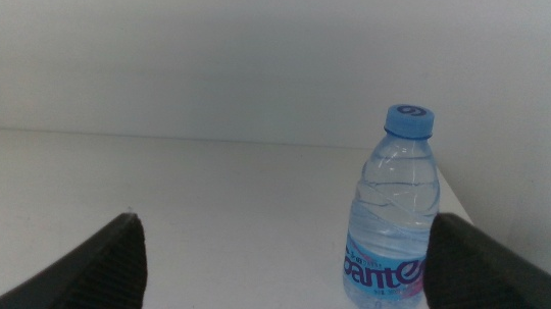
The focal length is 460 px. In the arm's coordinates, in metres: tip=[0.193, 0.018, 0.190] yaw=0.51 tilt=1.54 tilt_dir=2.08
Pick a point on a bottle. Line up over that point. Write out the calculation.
Bottle: at (392, 217)
Where the gripper would land: below the image
Offset right in the image ~ 0.093 m
Offset up in the image ~ 0.184 m
Image right, in the arm's axes = (cos(yaw), sin(yaw)) = (cos(0.51), sin(0.51)) = (0.873, 0.488)
Image up, in the arm's axes = (-sin(yaw), cos(yaw)) = (-0.488, 0.873)
Move = offset right * image right + offset up * image up = 0.093 * (0.873, 0.488) + 0.184 * (-0.488, 0.873) = (-0.009, 0.206) m
New position = tip + move = (0.193, 0.018) + (-0.009, 0.206) = (0.184, 0.224) m
Distance to move = sqrt((-0.009)**2 + 0.206**2) = 0.206 m
Lined up before moving (within 0.02 m)? 0.206 >= 0.02, so no
